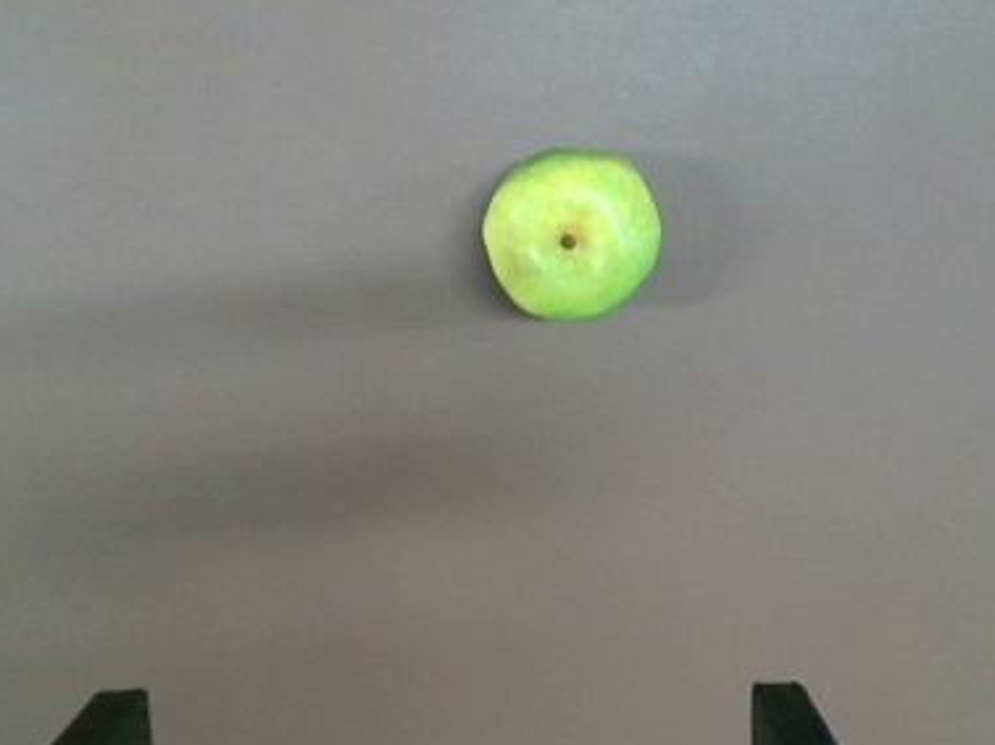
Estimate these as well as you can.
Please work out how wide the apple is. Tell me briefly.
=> Probably around 0.076 m.
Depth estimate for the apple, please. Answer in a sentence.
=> The apple sits about 0.434 m away.
